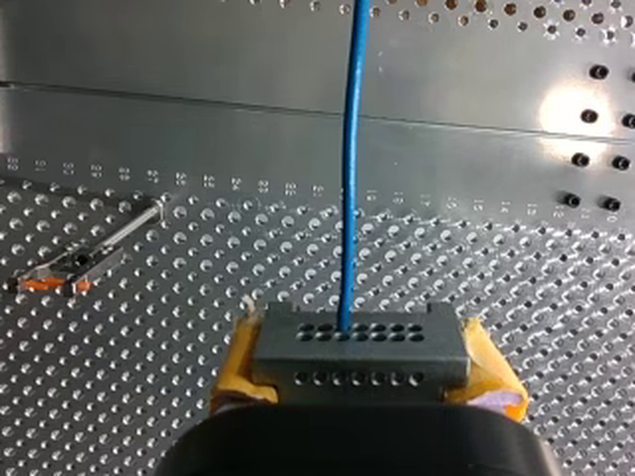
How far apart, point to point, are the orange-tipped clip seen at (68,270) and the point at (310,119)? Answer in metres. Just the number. 0.196
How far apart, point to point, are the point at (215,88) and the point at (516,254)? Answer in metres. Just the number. 0.253
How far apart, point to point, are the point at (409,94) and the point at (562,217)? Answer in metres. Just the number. 0.147
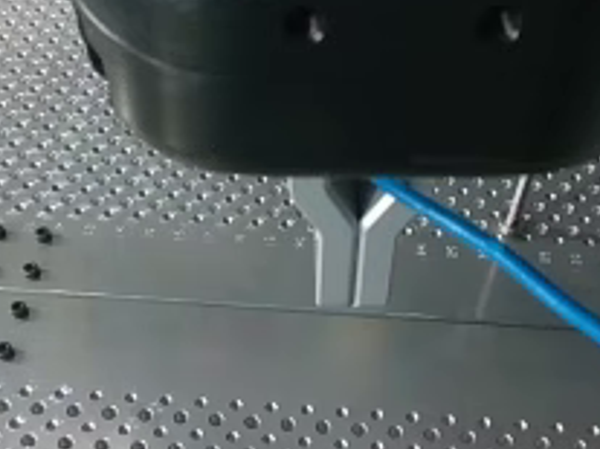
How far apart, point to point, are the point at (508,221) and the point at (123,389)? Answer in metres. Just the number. 0.270
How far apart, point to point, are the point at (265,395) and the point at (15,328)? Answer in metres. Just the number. 0.156
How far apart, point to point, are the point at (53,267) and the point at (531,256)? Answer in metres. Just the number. 0.308
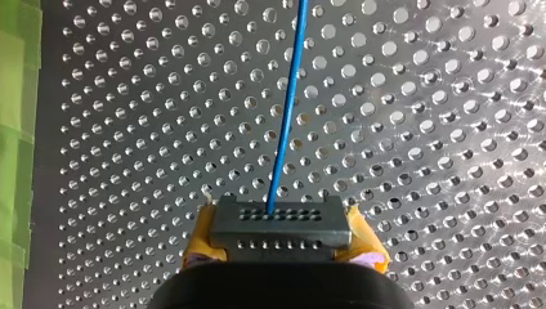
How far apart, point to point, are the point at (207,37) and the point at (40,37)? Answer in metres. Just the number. 0.138
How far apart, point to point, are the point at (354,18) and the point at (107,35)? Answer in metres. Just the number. 0.179
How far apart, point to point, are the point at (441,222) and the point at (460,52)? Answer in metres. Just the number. 0.117
